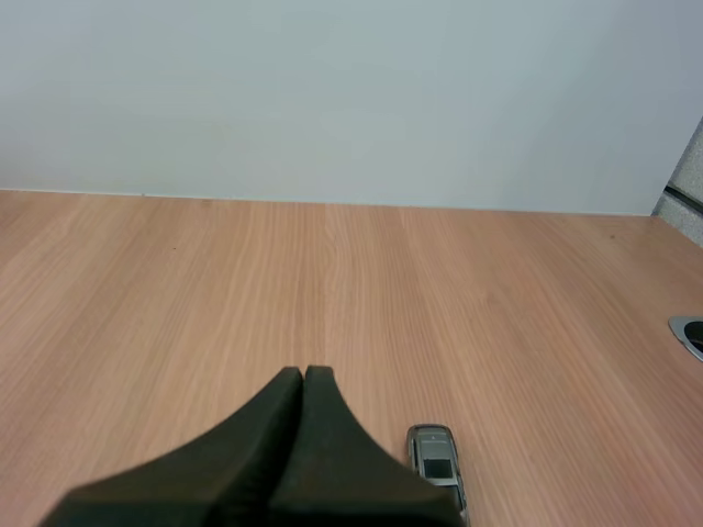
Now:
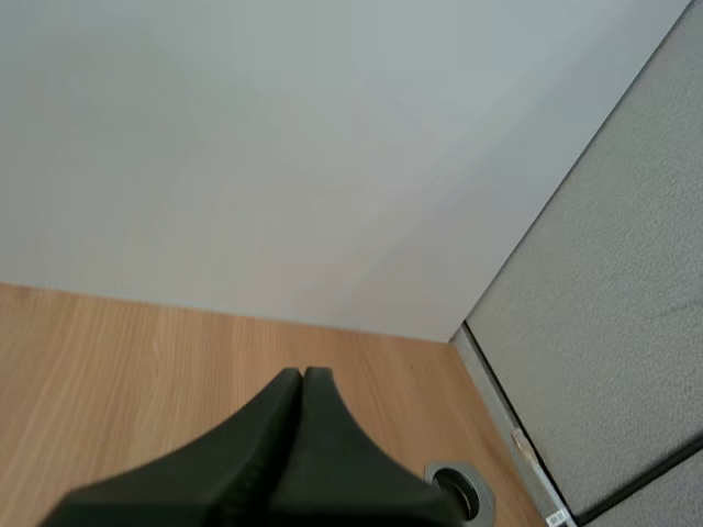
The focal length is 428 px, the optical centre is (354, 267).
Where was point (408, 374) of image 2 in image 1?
[611, 245]
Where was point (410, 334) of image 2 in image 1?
[600, 210]
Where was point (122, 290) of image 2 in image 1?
[288, 191]
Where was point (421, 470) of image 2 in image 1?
[664, 325]
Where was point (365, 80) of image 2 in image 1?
out of view
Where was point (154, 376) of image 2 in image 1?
[333, 252]
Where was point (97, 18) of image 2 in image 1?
out of view
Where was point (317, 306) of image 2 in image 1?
[487, 183]
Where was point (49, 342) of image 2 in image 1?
[234, 233]
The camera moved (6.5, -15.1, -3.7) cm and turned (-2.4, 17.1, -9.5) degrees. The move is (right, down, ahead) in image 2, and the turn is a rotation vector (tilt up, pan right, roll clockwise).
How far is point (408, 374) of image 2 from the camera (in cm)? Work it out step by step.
Match in image 1: (611, 245)
Lens distortion: small
Corrected for the turn = (611, 245) rotated by (2.4, -17.1, 9.5) degrees = (462, 259)
Parallax in y = 259 - 374 = -115 px
Pixels from centre = 259 - 267 = -8 px
Depth = (focal length · move down - pixels from centre · move ahead) / parallax = (428 · (-15.1) - (-8) · (-3.7)) / (-115) = (-6462.8 - 29.6) / (-115) = -6492.4 / (-115) = 56.5 cm
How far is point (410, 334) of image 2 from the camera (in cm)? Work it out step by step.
Match in image 1: (600, 210)
Lens distortion: small
Corrected for the turn = (600, 210) rotated by (2.4, -17.1, 9.5) degrees = (459, 226)
Parallax in y = 226 - 334 = -108 px
Pixels from centre = 226 - 267 = -41 px
Depth = (focal length · move down - pixels from centre · move ahead) / parallax = (428 · (-15.1) - (-41) · (-3.7)) / (-108) = (-6462.8 - 151.7) / (-108) = -6614.5 / (-108) = 61.2 cm
